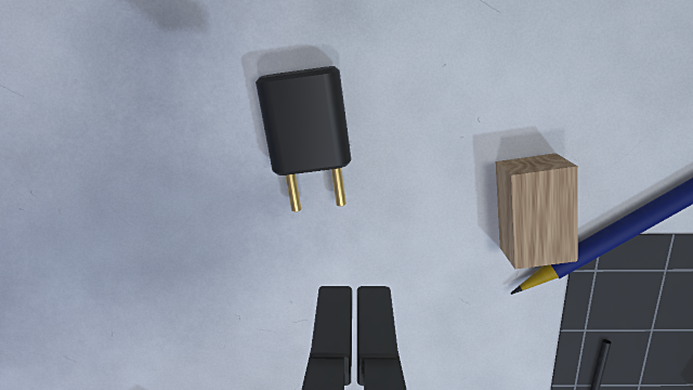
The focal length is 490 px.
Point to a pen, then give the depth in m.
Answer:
[616,234], 0.211 m

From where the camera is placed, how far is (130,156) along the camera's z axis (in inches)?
8.19

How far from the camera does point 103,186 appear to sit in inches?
8.36

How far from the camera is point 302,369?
24.3cm

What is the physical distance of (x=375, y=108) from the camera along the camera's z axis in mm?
202

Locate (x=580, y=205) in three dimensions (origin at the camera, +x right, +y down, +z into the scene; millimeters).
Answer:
(103, 4, 216)

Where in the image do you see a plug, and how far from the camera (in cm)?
(305, 126), 18.8 cm

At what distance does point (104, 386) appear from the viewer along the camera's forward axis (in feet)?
0.807

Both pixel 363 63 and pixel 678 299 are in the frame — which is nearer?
pixel 363 63

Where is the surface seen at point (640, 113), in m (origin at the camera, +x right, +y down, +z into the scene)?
(0.121, -0.034, 0.203)

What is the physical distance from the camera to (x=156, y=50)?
0.194 metres

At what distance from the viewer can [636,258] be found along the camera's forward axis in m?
0.223

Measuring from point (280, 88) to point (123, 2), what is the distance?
0.229ft

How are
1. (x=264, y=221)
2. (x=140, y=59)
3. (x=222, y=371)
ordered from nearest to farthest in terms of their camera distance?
(x=140, y=59), (x=264, y=221), (x=222, y=371)

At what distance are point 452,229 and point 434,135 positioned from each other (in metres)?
0.043

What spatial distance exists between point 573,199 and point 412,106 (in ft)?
0.240

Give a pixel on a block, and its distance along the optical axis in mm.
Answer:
[537, 210], 194 mm

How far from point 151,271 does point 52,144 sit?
2.68 inches

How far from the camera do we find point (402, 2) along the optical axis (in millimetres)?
189

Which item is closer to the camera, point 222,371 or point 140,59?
point 140,59
